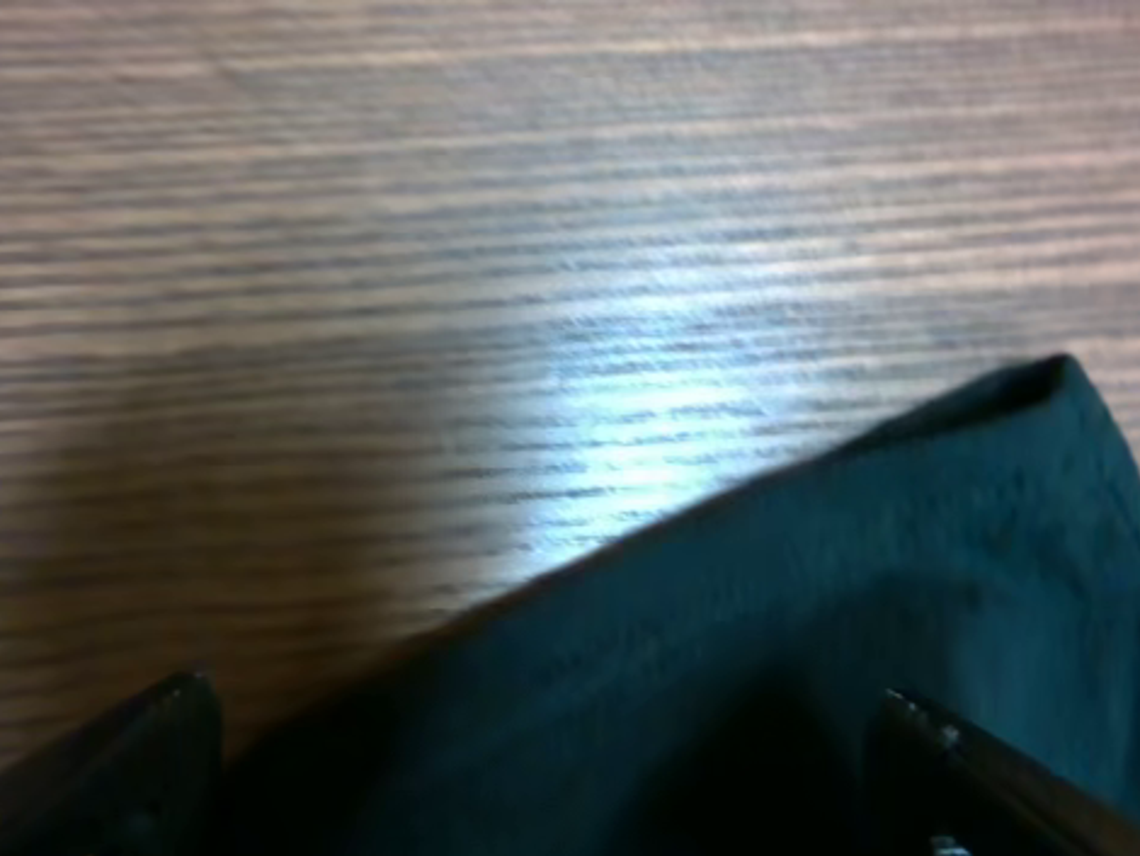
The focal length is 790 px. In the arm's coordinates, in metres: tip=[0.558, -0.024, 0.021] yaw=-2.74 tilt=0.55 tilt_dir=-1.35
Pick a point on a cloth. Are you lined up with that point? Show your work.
Cloth: pixel (619, 731)
Where the gripper would land: (525, 675)
Gap right in the picture ≈ 0.015 m
Gap up in the picture ≈ -0.008 m
Picture right, in the arm's axes = (cos(yaw), sin(yaw)) = (cos(-2.74), sin(-2.74)) = (-0.920, -0.391)
Picture up, in the arm's axes = (-sin(yaw), cos(yaw)) = (0.391, -0.920)
Move = gap right × picture right + gap up × picture up = 0.015 × (-0.920, -0.391) + (-0.008) × (0.391, -0.920) = (-0.017, 0.001) m
Goal = tip + move = (0.558, -0.024) + (-0.017, 0.001) = (0.541, -0.023) m
Length of the move = √((-0.017)² + 0.001²) = 0.017 m
Lined up (within 0.02 m)? 0.017 < 0.02, so yes
